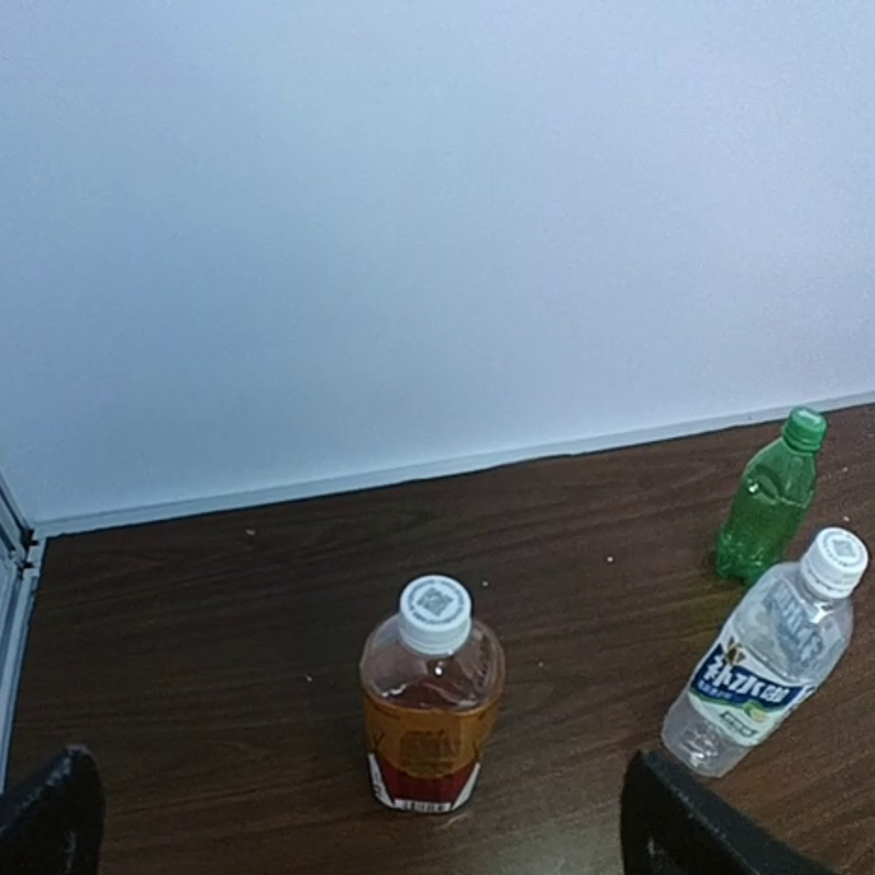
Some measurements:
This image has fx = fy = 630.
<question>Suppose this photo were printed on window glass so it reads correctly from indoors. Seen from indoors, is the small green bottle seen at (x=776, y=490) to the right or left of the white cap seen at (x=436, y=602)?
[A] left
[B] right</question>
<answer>[B] right</answer>
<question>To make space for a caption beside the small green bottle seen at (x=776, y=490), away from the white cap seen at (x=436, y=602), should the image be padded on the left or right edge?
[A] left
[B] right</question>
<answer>[B] right</answer>
